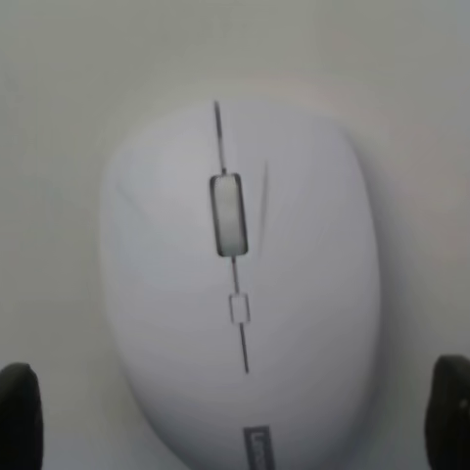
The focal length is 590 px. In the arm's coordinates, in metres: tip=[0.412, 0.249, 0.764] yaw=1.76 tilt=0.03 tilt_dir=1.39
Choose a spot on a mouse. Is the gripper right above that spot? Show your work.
Mouse: at (237, 274)
Going straight down, the gripper lands at: (228, 383)
Gap right in the picture ≈ 0.003 m
Gap up in the picture ≈ 0.024 m
Picture right, in the arm's axes = (cos(yaw), sin(yaw)) = (cos(1.76), sin(1.76)) = (-0.188, 0.982)
Picture up, in the arm's axes = (-sin(yaw), cos(yaw)) = (-0.982, -0.188)
Move = gap right * picture right + gap up * picture up = 0.003 * (-0.188, 0.982) + 0.024 * (-0.982, -0.188) = (-0.024, -0.002) m
Goal = tip + move = (0.412, 0.249) + (-0.024, -0.002) = (0.388, 0.247) m
Distance to move = sqrt((-0.024)^2 + (-0.002)^2) = 0.024 m
Lined up (within 0.02 m)? 0.024 >= 0.02, so no
